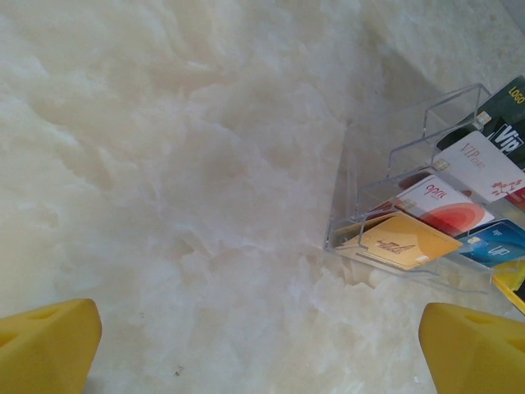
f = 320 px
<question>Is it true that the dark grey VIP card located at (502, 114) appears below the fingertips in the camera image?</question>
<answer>no</answer>
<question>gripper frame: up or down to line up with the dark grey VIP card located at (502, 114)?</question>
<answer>up</answer>
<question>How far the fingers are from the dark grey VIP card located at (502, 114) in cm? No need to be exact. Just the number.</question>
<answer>18</answer>
